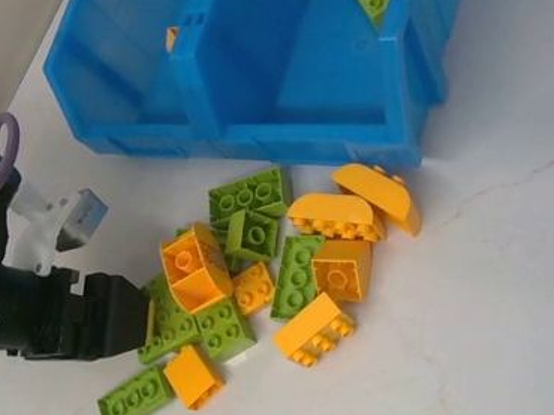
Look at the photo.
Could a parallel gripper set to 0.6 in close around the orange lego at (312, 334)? no
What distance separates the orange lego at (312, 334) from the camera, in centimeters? The distance from the camera to the orange lego at (312, 334) is 38.0 cm.
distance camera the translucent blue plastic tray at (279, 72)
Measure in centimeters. Relative to the camera, the translucent blue plastic tray at (279, 72) sits at a depth of 48.9 cm.
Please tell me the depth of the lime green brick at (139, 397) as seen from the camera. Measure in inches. From the viewpoint of this photo, the lime green brick at (139, 397) is 18.3 in away.
